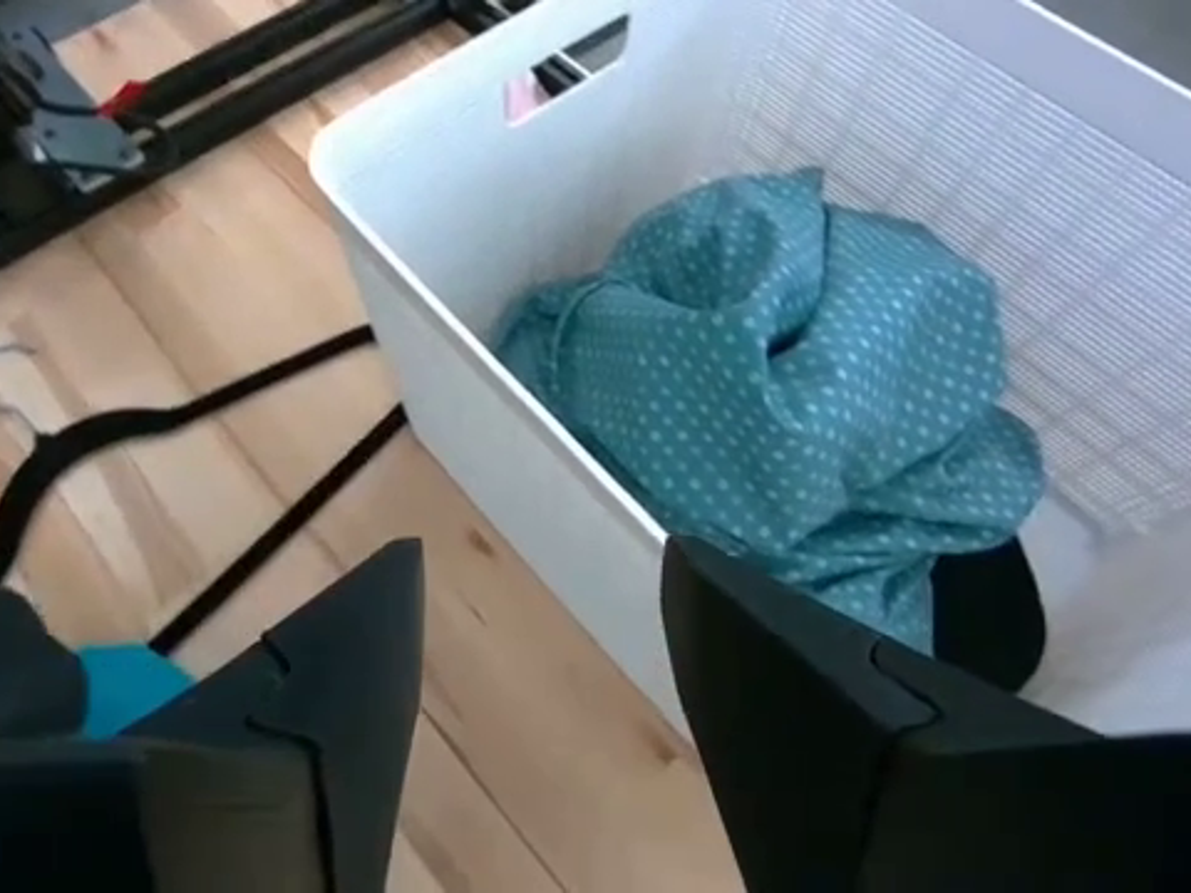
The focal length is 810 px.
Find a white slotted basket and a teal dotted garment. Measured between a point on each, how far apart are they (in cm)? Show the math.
White slotted basket: at (440, 249), depth: about 40.5 cm
Teal dotted garment: at (815, 373), depth: about 28.2 cm
Offset in the image plane: about 15.6 cm
Depth offset = 40.5 - 28.2 = 12.3 cm
Total distance = sqrt(offset in the image plane^2 + depth offset^2) = sqrt(15.6^2 + 12.3^2) = 19.9 cm
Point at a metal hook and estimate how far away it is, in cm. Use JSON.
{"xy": [28, 415], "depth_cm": 50.4}
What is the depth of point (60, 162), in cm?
53.1
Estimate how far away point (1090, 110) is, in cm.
34.4
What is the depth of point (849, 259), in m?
0.33
